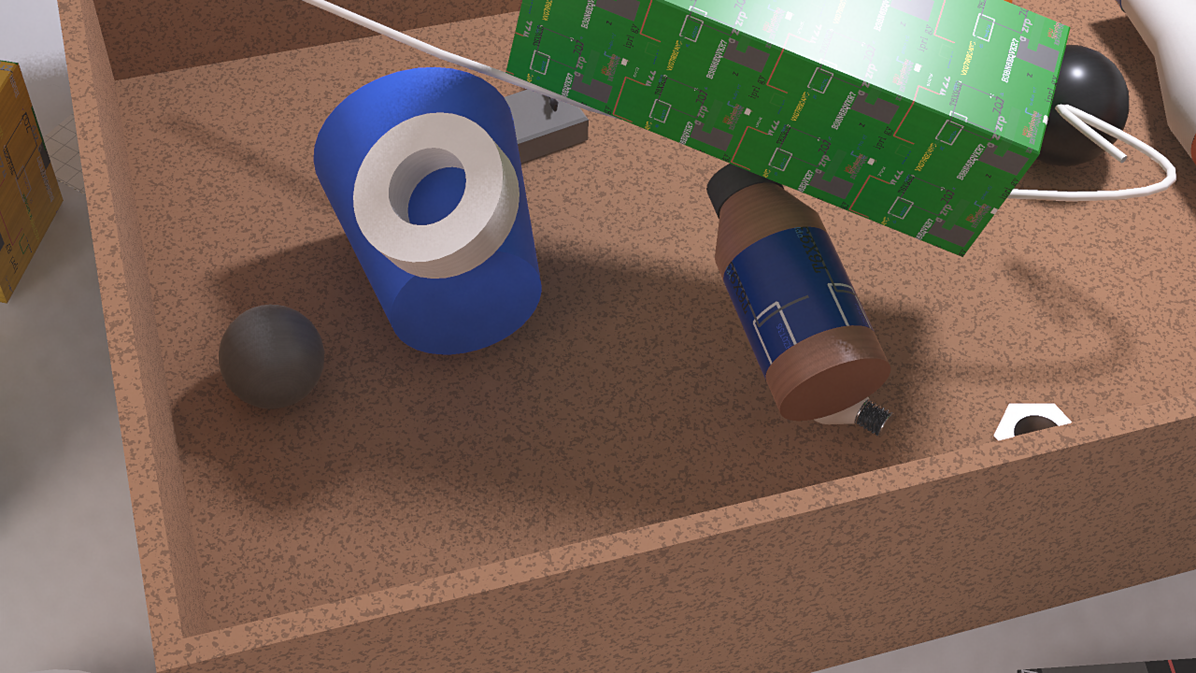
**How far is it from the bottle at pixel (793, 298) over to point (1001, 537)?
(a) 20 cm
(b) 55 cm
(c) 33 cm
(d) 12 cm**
(d) 12 cm

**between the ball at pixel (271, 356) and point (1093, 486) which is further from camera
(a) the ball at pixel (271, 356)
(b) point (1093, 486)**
(a) the ball at pixel (271, 356)

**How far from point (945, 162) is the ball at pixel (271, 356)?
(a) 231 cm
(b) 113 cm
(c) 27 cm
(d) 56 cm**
(c) 27 cm

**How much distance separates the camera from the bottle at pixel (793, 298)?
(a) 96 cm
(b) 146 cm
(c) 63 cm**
(c) 63 cm

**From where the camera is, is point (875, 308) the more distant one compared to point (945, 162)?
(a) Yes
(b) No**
(a) Yes

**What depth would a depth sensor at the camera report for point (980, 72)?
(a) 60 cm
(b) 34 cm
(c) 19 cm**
(a) 60 cm

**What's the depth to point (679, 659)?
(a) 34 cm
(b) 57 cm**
(b) 57 cm

